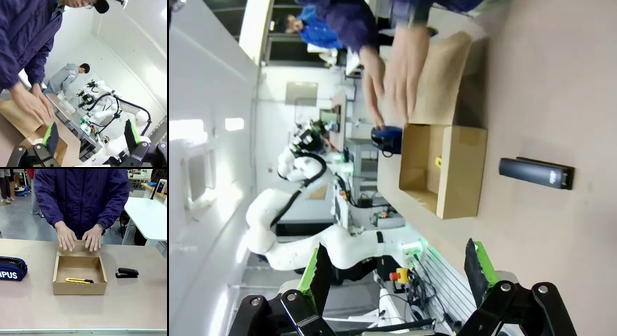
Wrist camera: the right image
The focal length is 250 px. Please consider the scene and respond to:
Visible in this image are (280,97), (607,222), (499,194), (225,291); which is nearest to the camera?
(607,222)

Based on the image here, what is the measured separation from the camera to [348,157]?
8.690ft

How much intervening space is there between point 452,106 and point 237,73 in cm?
474.3

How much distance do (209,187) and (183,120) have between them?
1087mm

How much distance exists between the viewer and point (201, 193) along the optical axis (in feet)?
8.224

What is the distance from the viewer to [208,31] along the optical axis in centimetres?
220.5

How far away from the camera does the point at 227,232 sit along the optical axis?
337.1 centimetres

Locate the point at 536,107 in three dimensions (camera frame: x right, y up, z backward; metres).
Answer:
(0.232, 0.107, -0.358)

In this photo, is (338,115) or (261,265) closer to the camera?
(338,115)

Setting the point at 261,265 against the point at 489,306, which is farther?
the point at 261,265

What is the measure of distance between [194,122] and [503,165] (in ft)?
10.669

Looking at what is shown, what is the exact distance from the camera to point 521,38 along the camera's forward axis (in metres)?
0.368

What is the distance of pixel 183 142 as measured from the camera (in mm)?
2067

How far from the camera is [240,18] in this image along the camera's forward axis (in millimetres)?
4354

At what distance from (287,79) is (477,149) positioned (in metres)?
5.986

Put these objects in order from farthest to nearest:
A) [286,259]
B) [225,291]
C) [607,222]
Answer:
[225,291]
[286,259]
[607,222]

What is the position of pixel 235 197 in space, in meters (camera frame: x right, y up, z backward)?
(-2.861, -0.432, -3.978)

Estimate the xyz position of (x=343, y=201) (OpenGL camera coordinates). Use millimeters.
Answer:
(-512, -281, -2572)

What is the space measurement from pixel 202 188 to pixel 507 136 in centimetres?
337.7

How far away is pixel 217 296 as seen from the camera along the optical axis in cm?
253.6

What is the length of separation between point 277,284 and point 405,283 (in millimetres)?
3584

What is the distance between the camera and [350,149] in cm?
260.7

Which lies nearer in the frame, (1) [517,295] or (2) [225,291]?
(1) [517,295]
